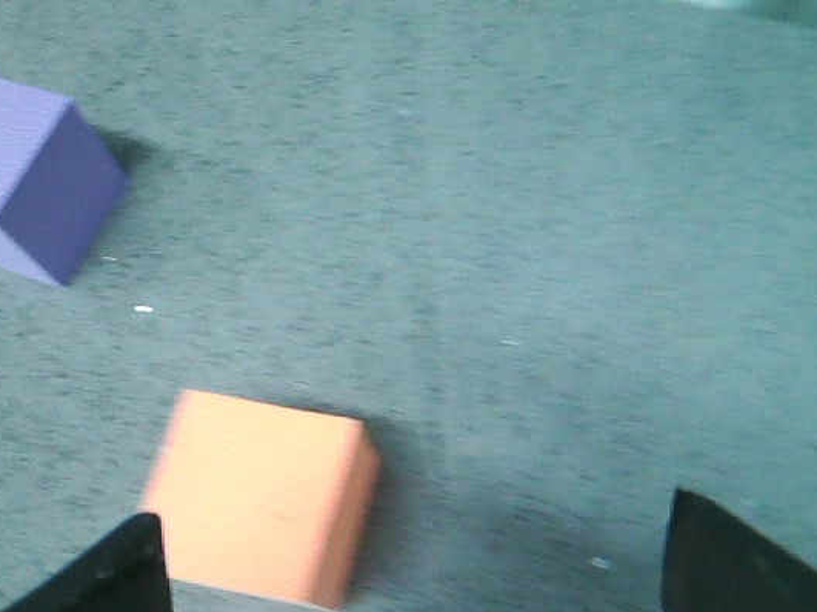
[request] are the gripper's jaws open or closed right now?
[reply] they're open, with a wide gap between them.
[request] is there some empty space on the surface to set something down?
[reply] yes, much of the surface is clear.
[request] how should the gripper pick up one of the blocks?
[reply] squeeze it gently on opposite sides
[request] how far left-right is the orange cube @ [262, 494] relative to the hand
Report lengths in meters.
[reply] 0.048 m left
